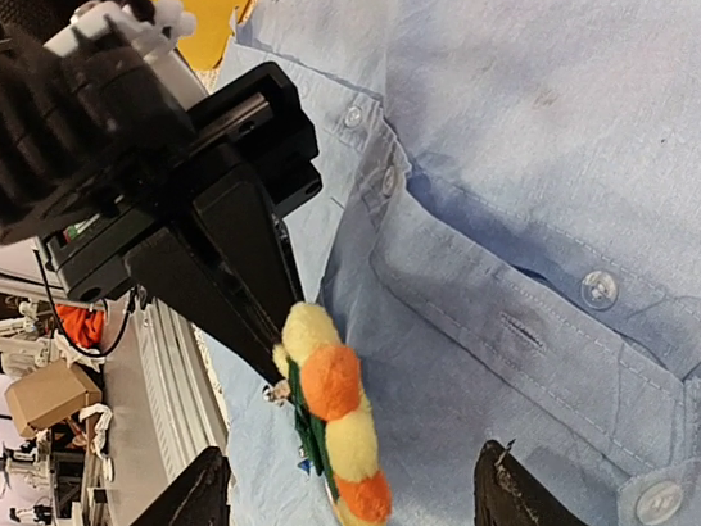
Q1. Range to the brooch located at (340,431) in millimetres?
A1. 81 millimetres

Q2. point (49,489) vs point (483,309), which is further away
A2. Point (49,489)

Q3. From the viewpoint of this shot, is point (188,316) under 90 millimetres away? Yes or no?
A3. No

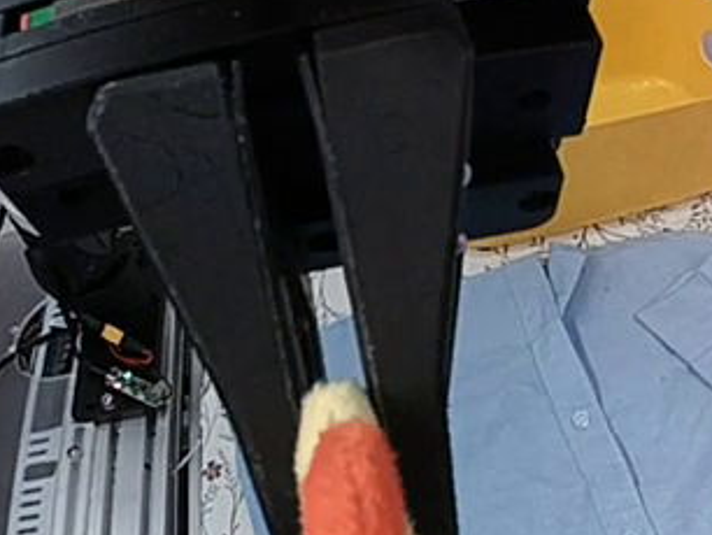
Q4. Range to point (403,224) in millimetres?
A4. 94 millimetres

Q5. From the viewpoint of this shot, is point (433,473) under 40 millimetres away? Yes or no?
A5. No

